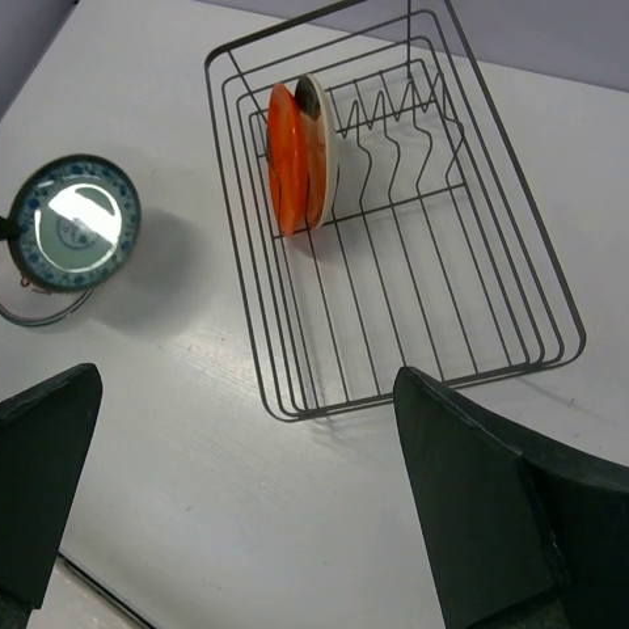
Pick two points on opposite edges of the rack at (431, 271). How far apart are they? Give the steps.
Real size ~ 31.9 cm
Edge pixels: (230, 231), (520, 169)
Size in pixels = sqrt((520 - 230)**2 + (231 - 169)**2) = 297 px
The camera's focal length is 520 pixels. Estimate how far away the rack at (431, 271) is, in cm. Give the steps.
Distance from the camera = focal length * real size / size in pixels = 520 * 31.9 / 297 = 55.9 cm
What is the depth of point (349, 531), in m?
0.476
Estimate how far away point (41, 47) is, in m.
0.830
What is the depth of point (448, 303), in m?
0.511
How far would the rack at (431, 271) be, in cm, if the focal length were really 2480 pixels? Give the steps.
Distance from the camera = focal length * real size / size in pixels = 2480 * 31.9 / 297 = 266.4 cm
